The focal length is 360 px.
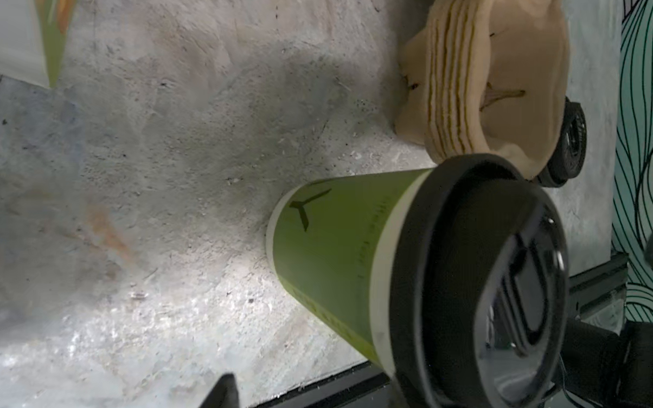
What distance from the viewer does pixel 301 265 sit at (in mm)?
164

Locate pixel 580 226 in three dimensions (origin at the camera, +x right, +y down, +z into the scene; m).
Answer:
(0.317, 0.025, 0.473)

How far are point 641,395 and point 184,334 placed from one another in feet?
1.113

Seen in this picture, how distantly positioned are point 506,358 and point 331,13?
7.45 inches

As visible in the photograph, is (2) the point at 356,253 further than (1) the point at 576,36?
No

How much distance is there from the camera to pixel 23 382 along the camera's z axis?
0.143m

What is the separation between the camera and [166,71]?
163 millimetres

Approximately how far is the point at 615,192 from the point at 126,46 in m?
0.713

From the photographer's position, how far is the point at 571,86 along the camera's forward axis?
0.430m

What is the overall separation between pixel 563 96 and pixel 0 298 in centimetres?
31.5

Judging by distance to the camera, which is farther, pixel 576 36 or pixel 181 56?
pixel 576 36

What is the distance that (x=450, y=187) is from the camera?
114mm

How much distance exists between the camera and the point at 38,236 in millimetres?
141

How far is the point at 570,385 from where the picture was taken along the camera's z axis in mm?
348

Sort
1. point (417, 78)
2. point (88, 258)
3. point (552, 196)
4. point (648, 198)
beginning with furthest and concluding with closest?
point (648, 198), point (552, 196), point (417, 78), point (88, 258)

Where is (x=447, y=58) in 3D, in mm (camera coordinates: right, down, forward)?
(64, -74, 195)

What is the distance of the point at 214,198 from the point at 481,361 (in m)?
0.134

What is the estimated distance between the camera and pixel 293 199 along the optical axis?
0.620 feet

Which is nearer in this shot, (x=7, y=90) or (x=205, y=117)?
(x=7, y=90)

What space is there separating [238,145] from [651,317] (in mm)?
696

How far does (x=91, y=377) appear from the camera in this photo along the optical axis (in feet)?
0.516

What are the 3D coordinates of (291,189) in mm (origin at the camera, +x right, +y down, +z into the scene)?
(-21, -8, 209)

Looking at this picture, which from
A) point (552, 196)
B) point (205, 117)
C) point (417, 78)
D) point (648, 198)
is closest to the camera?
point (205, 117)
